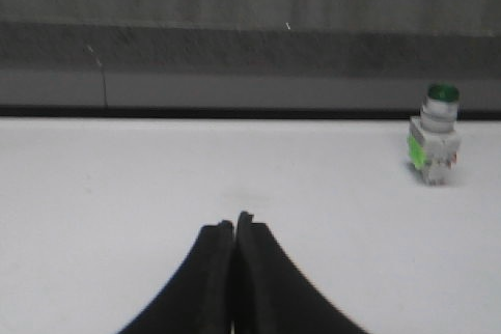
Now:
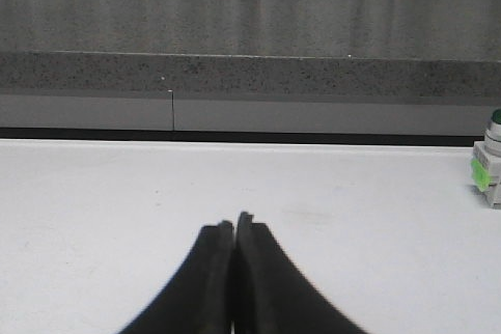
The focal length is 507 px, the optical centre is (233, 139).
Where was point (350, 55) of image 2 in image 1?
[288, 25]
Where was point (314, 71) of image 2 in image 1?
[253, 43]
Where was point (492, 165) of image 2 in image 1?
[427, 142]
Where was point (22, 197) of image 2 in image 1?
out of view
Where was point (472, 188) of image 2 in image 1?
[408, 165]
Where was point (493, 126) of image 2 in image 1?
[428, 101]
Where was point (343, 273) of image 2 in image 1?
hidden
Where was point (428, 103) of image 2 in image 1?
[367, 75]
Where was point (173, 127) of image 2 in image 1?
[103, 102]
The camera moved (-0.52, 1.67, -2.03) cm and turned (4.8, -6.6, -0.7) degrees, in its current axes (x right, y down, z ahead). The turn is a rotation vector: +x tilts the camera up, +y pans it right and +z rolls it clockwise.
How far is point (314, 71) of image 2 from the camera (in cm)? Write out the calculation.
Same point in image 1: (253, 43)
Lens distortion: small
With the camera's turn undone = (253, 43) rotated by (-4.8, 6.6, 0.7) degrees = (312, 86)
Shift in y = 86 − 71 = 15 px
Pixels from centre = 86 − 139 = -53 px
Depth = (focal length × move down − pixels from centre × move ahead) / shift = (507 × 1.67 − (-53) × (-2.03)) / 15 = (846.69 − 107.59) / 15 = 739.1 / 15 = 49.3 cm
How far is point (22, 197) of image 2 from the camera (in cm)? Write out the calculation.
Same point in image 1: out of view, so can't triangulate
Estimated depth ≈ 44.2 cm
